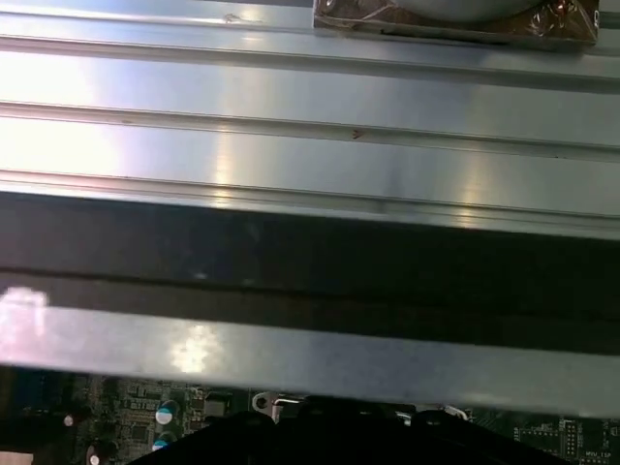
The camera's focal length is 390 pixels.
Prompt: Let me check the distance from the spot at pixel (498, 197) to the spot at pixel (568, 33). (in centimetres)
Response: 9.9 centimetres

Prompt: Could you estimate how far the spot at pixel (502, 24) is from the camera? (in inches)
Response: 8.4 inches

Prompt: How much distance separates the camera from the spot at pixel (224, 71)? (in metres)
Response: 0.223 metres

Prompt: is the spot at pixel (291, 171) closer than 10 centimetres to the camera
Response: no

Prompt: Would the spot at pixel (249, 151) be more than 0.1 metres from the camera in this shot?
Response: yes

